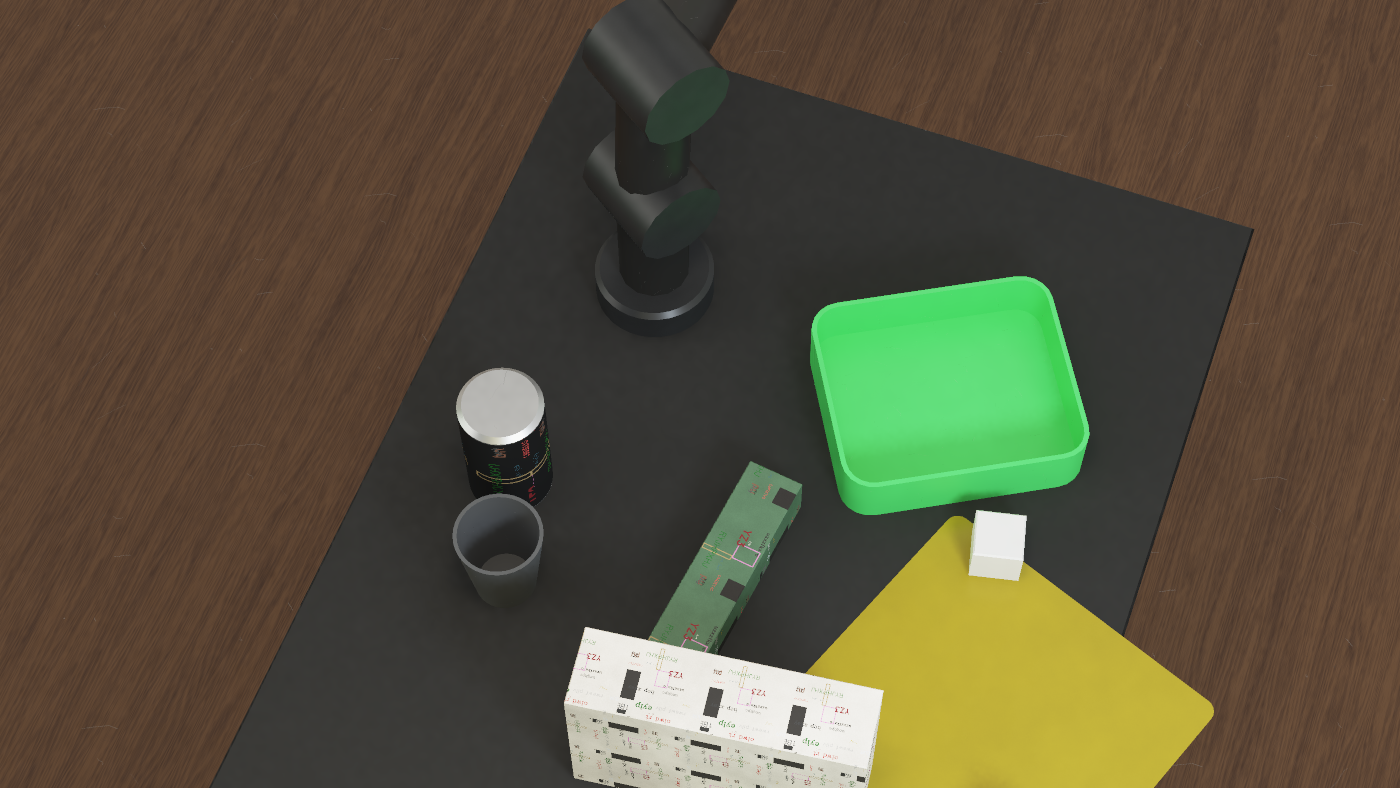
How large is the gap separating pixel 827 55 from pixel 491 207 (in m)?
0.458

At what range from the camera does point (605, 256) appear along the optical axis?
203.4cm

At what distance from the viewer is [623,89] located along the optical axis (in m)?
1.782

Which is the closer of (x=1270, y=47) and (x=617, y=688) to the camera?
(x=617, y=688)

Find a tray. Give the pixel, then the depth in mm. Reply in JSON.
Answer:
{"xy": [947, 395], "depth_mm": 2006}

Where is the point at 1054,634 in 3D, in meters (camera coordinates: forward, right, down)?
(1.906, 0.270, 0.183)

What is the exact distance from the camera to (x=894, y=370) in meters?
2.017

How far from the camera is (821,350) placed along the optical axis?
2.027 metres

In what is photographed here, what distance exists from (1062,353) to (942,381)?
0.101 m

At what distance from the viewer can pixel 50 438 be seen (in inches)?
110.41

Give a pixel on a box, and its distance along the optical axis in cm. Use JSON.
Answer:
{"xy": [730, 562], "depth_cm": 189.4}

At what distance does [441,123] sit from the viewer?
301.4 cm

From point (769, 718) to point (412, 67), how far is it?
1.527 m

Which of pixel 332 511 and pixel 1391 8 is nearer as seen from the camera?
pixel 332 511

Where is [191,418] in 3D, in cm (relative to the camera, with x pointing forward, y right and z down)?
(281.6, -57.1, 2.8)

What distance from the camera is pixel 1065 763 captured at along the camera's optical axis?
1855 millimetres

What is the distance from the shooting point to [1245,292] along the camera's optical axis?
289.1 cm

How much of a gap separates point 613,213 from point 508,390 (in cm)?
16.3

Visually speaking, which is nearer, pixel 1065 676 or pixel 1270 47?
pixel 1065 676
